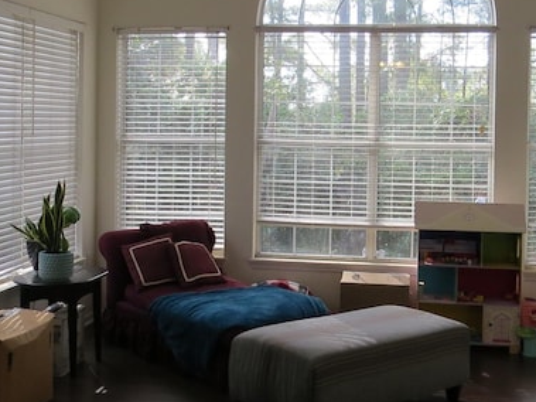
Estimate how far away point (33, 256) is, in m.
4.92
